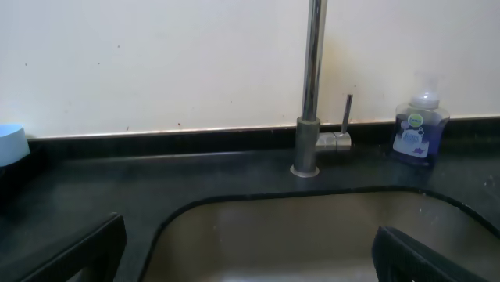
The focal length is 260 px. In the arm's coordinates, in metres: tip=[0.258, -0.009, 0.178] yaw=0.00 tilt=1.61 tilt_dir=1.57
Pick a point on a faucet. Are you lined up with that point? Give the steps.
Faucet: pixel (313, 142)
Going straight down, the gripper lands: below the image
Error right in the image ≈ 0.088 m
Error up in the image ≈ 0.289 m
Image right, in the arm's axes = (cos(yaw), sin(yaw)) = (cos(0.00), sin(0.00)) = (1.000, 0.000)
Image up, in the arm's axes = (-sin(yaw), cos(yaw)) = (0.000, 1.000)
Move = error right * image right + error up * image up = 0.088 * (1.000, 0.000) + 0.289 * (0.000, 1.000) = (0.088, 0.289) m
Goal = tip + move = (0.258, -0.009) + (0.088, 0.289) = (0.346, 0.280) m
Distance to move = sqrt(0.088^2 + 0.289^2) = 0.302 m
Lined up (within 0.02 m)? 0.302 >= 0.02, so no
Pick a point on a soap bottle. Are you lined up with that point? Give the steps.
Soap bottle: pixel (423, 118)
Going straight down, the gripper lands: below the image
Error right in the image ≈ 0.277 m
Error up in the image ≈ 0.330 m
Image right, in the arm's axes = (cos(yaw), sin(yaw)) = (cos(0.00), sin(0.00)) = (1.000, 0.000)
Image up, in the arm's axes = (-sin(yaw), cos(yaw)) = (0.000, 1.000)
Move = error right * image right + error up * image up = 0.277 * (1.000, 0.000) + 0.330 * (0.000, 1.000) = (0.277, 0.330) m
Goal = tip + move = (0.258, -0.009) + (0.277, 0.330) = (0.535, 0.321) m
Distance to move = sqrt(0.277^2 + 0.330^2) = 0.431 m
Lined up (within 0.02 m)? 0.431 >= 0.02, so no
